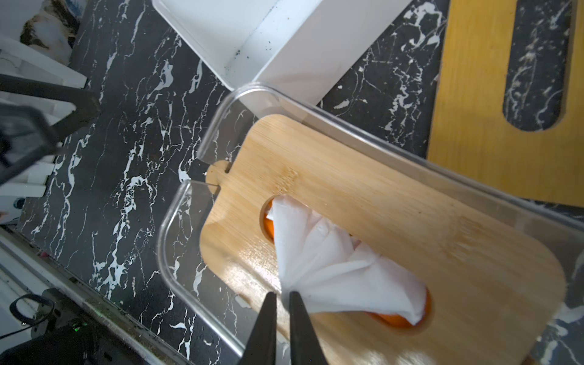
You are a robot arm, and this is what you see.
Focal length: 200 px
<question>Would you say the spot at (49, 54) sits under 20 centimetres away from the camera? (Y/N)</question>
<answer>N.</answer>
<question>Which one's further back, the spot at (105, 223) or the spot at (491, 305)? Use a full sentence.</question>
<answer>Between the spot at (105, 223) and the spot at (491, 305), the greater distance from the camera belongs to the spot at (105, 223).</answer>
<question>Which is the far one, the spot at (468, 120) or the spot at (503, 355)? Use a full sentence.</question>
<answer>Of the spot at (468, 120) and the spot at (503, 355), the one farther from the camera is the spot at (468, 120).</answer>
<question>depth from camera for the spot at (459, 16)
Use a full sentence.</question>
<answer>Relative to the camera, the spot at (459, 16) sits at a depth of 18.0 centimetres.</answer>
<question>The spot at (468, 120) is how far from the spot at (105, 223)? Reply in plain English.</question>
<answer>Straight-line distance, the spot at (105, 223) to the spot at (468, 120): 43.3 centimetres.</answer>
